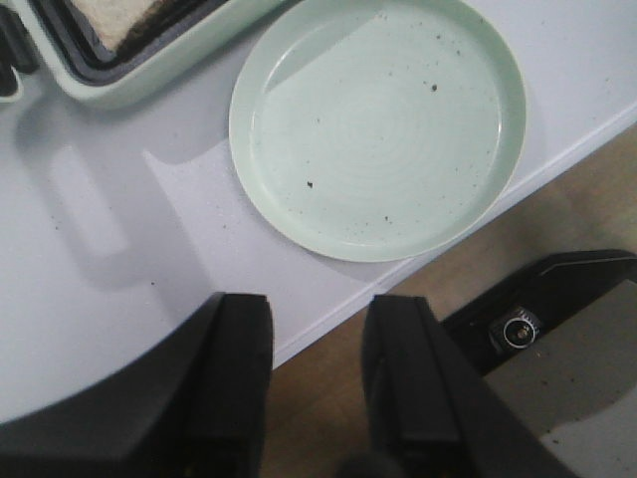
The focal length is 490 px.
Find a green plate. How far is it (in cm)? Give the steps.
Position in the image: (379, 110)
Edge pixels: (230, 130), (524, 130)
Size in the image = 524 - 230 = 294 px
True size ≈ 18.3 cm
Distance = focal length · true size / size in the image = 490 · 18.3 / 294 = 30.5 cm
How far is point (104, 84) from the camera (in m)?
0.304
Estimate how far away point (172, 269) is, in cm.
33.8
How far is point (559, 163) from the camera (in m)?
0.303
